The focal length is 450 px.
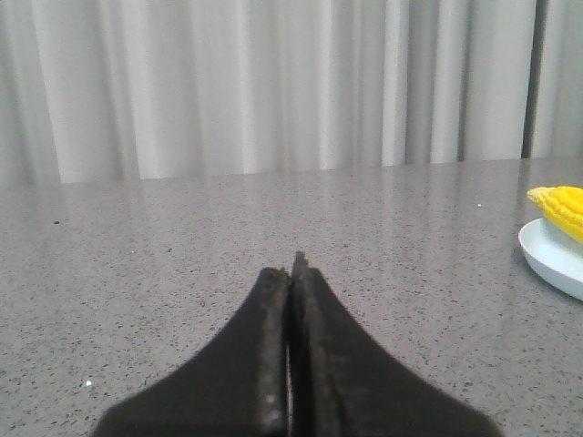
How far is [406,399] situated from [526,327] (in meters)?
0.277

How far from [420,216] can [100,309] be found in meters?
0.346

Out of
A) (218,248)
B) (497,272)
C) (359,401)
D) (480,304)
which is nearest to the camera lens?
(359,401)

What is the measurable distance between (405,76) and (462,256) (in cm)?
41.7

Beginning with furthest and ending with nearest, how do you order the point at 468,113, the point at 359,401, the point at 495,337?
the point at 468,113, the point at 495,337, the point at 359,401

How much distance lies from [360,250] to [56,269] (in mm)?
286

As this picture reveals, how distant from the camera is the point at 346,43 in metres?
0.715

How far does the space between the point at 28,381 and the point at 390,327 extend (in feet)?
0.744

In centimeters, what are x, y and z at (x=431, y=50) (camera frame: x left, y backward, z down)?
(-22.8, -73.7, -24.2)

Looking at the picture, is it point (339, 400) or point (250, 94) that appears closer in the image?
point (339, 400)

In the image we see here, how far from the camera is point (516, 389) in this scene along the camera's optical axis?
24.3cm

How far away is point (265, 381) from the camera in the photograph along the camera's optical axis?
67mm

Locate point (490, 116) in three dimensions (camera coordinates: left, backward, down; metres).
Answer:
(-0.341, -0.774, -0.142)

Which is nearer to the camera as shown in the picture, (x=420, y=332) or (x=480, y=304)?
(x=420, y=332)

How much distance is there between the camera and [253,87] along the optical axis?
0.718 metres

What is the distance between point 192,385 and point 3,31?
790 millimetres

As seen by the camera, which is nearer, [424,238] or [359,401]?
[359,401]

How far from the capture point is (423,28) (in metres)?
0.728

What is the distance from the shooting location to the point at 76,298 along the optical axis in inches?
14.39

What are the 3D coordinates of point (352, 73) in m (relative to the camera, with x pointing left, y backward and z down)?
(-0.098, -0.734, -0.205)

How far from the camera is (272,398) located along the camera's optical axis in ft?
0.207

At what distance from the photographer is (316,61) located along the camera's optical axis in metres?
0.721

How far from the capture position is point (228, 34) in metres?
0.696
